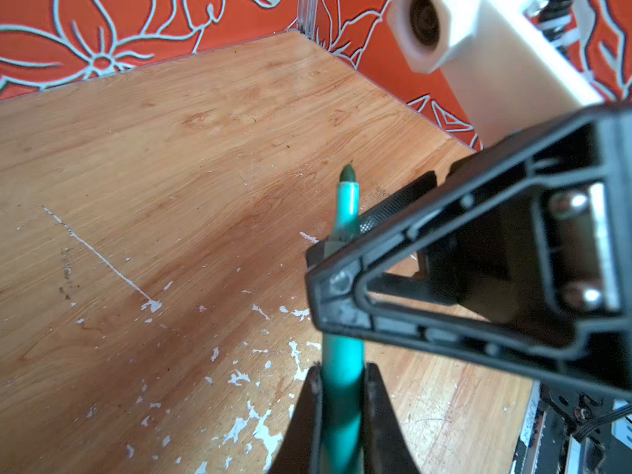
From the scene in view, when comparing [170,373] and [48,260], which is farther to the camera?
[48,260]

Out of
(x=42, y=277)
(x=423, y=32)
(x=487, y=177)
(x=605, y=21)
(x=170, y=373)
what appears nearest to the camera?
(x=487, y=177)

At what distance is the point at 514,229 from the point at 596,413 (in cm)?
36.6

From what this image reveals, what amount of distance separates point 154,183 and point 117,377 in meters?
0.206

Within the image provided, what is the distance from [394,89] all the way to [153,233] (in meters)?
0.584

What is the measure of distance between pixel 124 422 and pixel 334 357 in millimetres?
238

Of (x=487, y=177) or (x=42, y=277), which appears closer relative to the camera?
(x=487, y=177)

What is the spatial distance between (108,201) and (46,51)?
0.267 m

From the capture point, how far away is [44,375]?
0.789 feet

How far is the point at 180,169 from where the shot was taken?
14.51 inches

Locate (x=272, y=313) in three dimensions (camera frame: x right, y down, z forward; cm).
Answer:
(-4.4, 7.4, 28.7)

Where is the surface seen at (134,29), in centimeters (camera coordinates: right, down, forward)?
(-29.9, -32.2, 46.0)

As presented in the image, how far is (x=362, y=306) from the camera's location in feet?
0.234

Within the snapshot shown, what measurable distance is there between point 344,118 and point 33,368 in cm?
47.7

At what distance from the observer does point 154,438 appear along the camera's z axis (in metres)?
0.227

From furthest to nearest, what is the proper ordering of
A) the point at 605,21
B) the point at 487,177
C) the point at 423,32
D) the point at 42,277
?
the point at 605,21
the point at 42,277
the point at 423,32
the point at 487,177

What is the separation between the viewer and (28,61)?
1.323 feet

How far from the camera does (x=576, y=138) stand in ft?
0.189

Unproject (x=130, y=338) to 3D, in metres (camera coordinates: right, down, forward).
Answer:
(-0.167, 0.086, 0.261)

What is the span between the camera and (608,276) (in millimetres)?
57

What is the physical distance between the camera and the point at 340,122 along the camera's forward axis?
18.61 inches

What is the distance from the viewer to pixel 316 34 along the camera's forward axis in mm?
688
